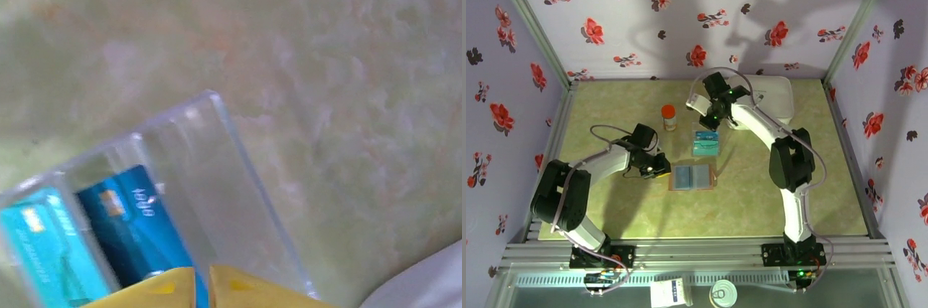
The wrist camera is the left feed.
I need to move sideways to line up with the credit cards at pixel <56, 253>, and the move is 6.1 cm to the left.
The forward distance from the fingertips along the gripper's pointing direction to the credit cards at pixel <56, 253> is 6.1 cm.
